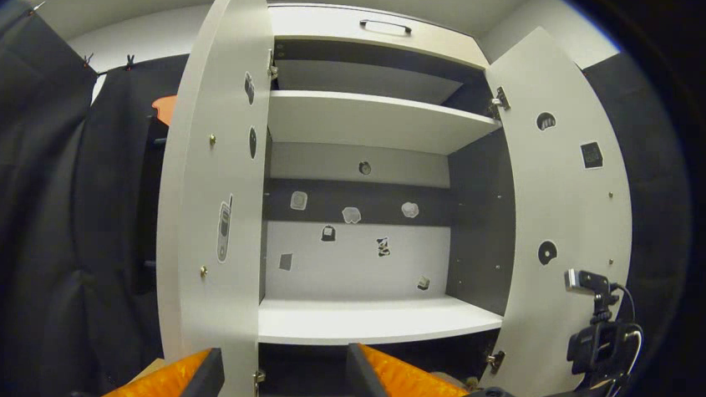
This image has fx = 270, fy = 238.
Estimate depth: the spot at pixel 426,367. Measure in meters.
0.516 meters
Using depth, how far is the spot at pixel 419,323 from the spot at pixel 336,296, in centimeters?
28.4 centimeters
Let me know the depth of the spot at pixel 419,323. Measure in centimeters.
43.8 centimeters
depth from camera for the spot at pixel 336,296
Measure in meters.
0.661 meters
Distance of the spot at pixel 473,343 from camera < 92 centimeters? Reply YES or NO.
YES
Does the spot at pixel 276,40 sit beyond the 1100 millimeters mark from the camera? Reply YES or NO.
NO
